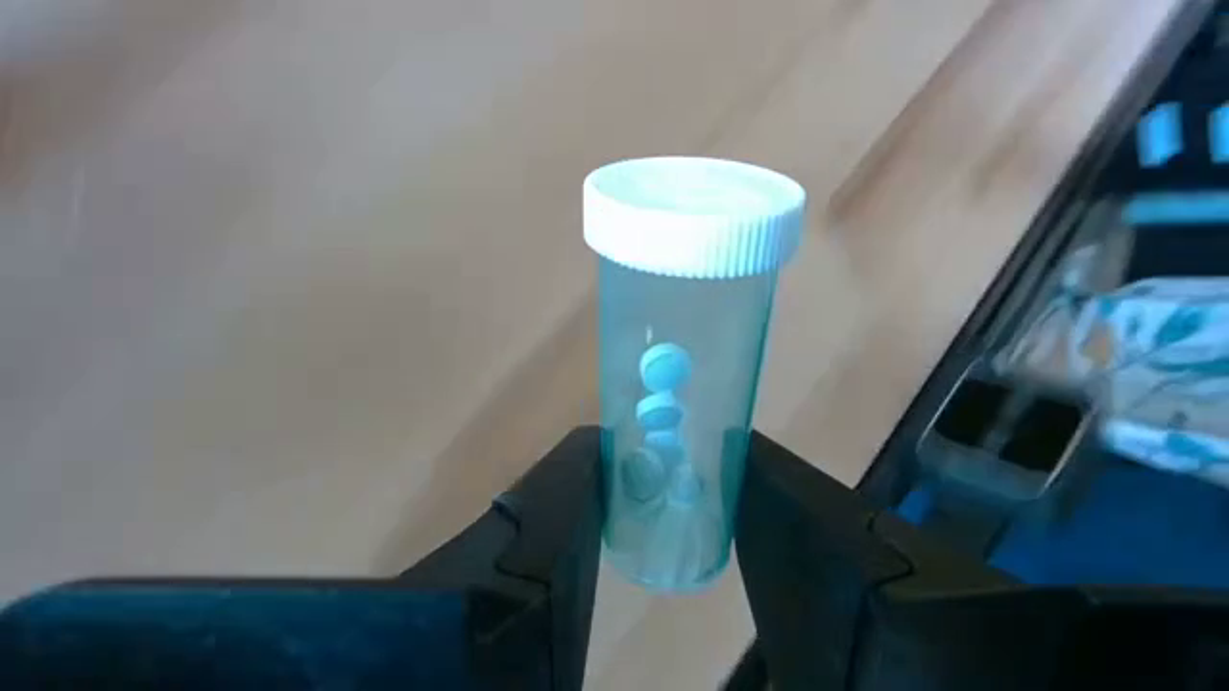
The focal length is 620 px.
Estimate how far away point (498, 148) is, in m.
0.133
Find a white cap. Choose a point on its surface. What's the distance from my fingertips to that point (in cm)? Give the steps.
Where the fingertips would meet: at (676, 459), depth ≈ 11.0 cm
White cap: at (688, 217), depth ≈ 6.5 cm
Forward = object depth - fingertip depth = 6.5 - 11.0 = -4.5 cm
Right of the fingertips ≈ -0.3 cm
Down from the fingertips ≈ -3.3 cm
Straight-line distance = sqrt(forward^2 + right^2 + down^2) = sqrt((-4.5)^2 + (-0.3)^2 + (-3.3)^2) = 5.6 cm
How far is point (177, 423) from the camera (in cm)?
11.0
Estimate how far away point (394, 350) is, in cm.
12.8
